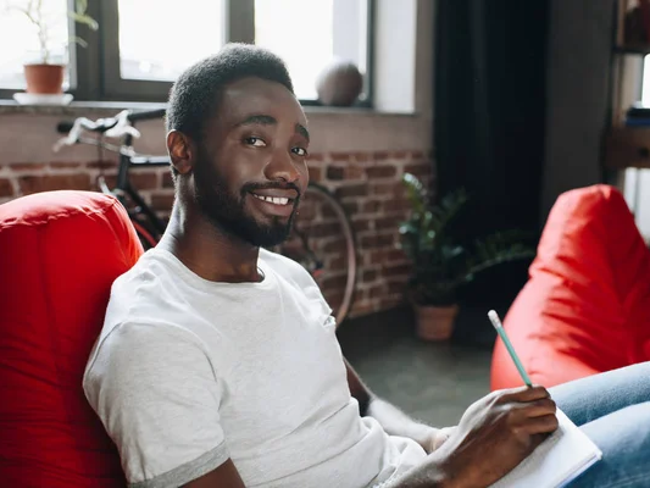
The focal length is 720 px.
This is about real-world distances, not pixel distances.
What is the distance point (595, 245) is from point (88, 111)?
1704 mm

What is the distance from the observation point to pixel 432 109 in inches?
150

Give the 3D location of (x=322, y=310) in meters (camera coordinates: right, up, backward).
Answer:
(0.00, -0.11, -1.19)

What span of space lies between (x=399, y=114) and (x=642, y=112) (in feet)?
4.00

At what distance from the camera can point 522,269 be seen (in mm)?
4020

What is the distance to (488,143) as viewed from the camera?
3.71 metres

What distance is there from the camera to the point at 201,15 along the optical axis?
10.1 ft

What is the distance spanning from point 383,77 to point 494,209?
0.92 m

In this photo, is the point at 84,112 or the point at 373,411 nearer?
the point at 373,411

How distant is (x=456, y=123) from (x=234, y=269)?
2.90 meters

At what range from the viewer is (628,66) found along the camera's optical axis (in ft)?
12.6

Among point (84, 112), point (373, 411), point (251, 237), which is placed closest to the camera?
point (251, 237)

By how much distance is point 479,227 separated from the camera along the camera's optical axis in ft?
12.6

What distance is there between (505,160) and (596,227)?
66.6 inches

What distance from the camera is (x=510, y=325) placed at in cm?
203

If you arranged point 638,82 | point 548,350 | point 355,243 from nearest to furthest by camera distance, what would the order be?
1. point 548,350
2. point 355,243
3. point 638,82

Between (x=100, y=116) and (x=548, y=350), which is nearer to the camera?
(x=548, y=350)

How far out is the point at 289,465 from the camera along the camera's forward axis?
37.9 inches

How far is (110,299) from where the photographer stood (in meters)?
0.97

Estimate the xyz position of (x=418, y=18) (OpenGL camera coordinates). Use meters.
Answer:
(0.48, 1.15, -3.65)

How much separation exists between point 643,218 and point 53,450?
4.09 meters

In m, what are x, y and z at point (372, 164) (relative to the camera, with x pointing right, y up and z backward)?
(0.23, 0.39, -3.55)

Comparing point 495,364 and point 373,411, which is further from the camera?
point 495,364
